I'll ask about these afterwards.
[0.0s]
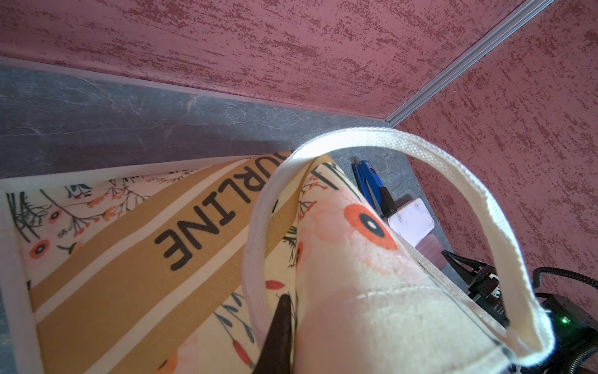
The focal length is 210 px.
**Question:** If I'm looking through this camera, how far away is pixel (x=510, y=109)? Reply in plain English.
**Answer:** About 57.6 centimetres from the camera.

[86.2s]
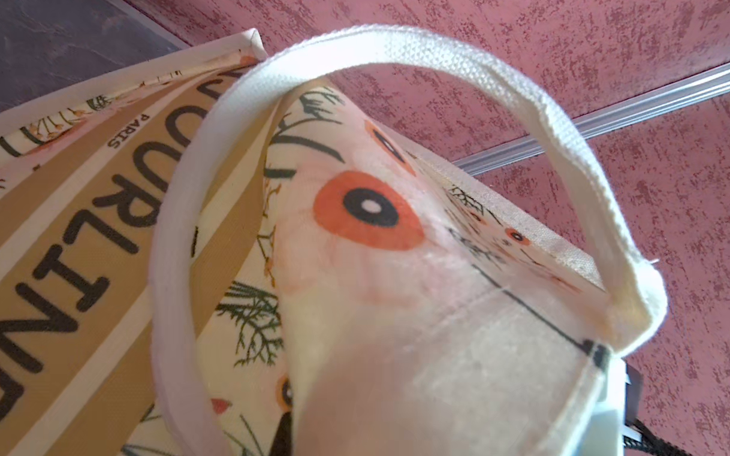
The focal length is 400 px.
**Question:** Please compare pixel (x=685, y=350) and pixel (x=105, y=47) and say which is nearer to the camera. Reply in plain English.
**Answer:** Pixel (x=105, y=47) is nearer.

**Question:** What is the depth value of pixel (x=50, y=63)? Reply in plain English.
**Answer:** I'd estimate 31.7 centimetres.

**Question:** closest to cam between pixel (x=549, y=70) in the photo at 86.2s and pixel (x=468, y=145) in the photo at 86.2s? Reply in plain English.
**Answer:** Going with pixel (x=549, y=70) in the photo at 86.2s.

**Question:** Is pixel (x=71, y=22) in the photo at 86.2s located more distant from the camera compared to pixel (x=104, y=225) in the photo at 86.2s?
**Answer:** Yes

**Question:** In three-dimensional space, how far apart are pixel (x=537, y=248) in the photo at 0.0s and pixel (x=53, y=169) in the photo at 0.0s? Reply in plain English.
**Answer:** Best guess: 99.4 centimetres.

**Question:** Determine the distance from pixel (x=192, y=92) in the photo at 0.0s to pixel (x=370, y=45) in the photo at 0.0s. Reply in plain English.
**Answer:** I get 38.7 centimetres.

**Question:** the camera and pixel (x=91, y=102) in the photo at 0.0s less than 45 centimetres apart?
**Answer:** Yes

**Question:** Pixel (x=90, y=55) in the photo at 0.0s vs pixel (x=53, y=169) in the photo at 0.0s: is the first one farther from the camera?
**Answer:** Yes

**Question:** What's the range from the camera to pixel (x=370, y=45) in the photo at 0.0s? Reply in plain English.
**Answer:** That's 46.6 centimetres.

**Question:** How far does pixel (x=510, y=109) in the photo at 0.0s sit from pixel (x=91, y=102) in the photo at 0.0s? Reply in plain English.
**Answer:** Around 92.7 centimetres, point to point.

